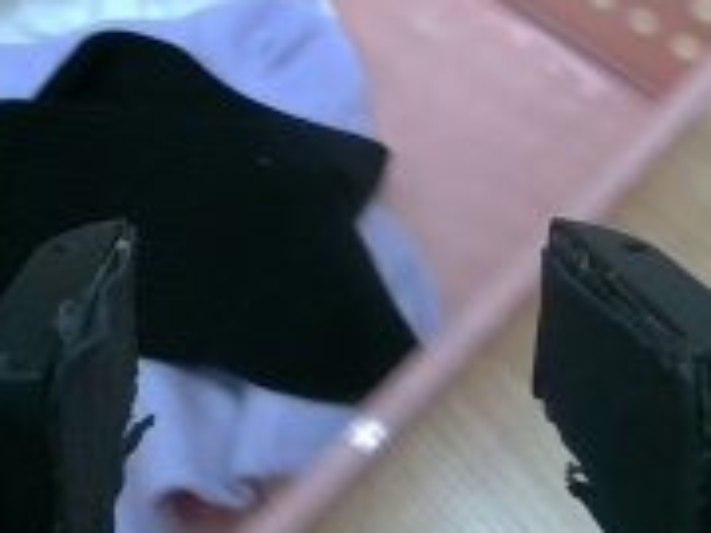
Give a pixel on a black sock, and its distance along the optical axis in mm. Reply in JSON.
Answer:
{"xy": [199, 227], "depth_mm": 224}

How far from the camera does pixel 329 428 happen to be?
204 mm

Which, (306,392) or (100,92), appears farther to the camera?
(100,92)

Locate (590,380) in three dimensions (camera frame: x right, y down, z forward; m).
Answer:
(0.024, 0.012, 0.092)

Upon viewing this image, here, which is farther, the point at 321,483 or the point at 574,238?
the point at 321,483

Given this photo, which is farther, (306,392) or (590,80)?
(590,80)

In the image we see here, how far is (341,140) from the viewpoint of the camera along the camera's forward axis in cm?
25.3

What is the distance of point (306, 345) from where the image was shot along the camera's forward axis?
20.7 centimetres

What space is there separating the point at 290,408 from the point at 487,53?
0.143 meters

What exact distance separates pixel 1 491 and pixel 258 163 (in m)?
0.167

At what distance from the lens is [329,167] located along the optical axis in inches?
9.50

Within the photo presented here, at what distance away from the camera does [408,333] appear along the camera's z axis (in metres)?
0.209

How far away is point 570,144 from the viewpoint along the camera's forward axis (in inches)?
10.61

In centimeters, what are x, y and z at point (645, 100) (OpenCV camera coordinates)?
(8.9, -5.2, 27.7)

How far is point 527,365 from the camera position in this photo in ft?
0.791

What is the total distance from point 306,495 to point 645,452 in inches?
2.88

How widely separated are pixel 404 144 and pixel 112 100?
0.296 ft

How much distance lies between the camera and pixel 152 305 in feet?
0.708
